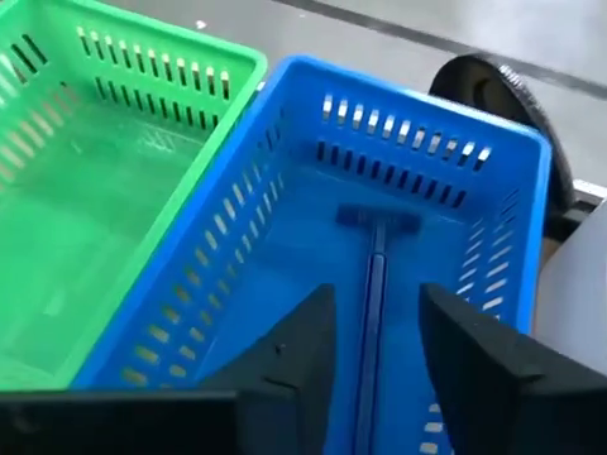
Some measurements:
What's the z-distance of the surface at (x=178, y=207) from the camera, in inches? It's 5.3 inches away.
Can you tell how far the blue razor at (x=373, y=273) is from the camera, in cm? It's roughly 17.8 centimetres from the lens.
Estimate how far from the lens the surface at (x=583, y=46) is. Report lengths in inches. Roughly 60.0 inches.
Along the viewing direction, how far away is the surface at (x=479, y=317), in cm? Roughly 7.9 centimetres.
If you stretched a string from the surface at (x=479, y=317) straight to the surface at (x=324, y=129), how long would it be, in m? Just about 0.125 metres.
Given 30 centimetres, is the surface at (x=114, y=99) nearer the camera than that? Yep
